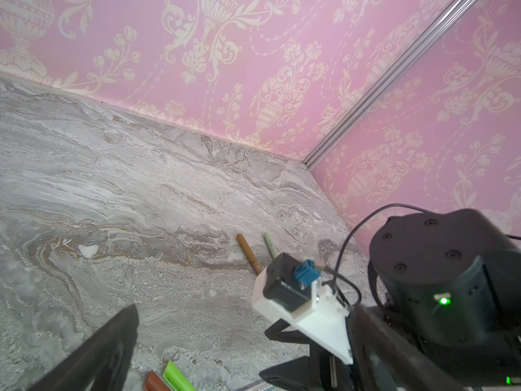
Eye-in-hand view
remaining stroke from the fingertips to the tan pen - 0.263 meters.
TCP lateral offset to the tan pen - 0.011 meters to the right.
